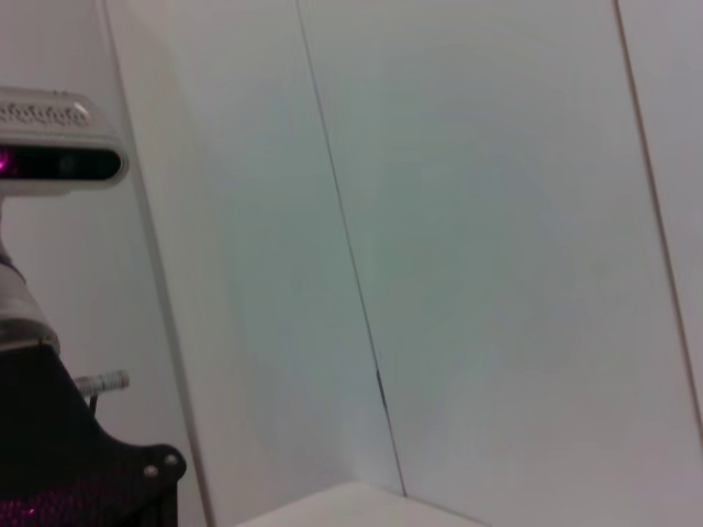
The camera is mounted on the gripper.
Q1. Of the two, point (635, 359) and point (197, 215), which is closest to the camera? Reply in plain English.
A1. It looks like point (635, 359) is nearer.

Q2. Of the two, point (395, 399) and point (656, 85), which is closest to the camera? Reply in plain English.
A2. It looks like point (656, 85) is nearer.

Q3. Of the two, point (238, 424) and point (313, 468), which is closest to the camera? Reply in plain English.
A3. It looks like point (313, 468) is nearer.

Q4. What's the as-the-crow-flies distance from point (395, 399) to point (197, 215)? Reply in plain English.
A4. I'd say 50.5 cm.

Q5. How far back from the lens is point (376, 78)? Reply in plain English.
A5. Estimated at 61.9 cm.

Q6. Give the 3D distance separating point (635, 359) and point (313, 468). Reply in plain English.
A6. 56.7 cm or so.

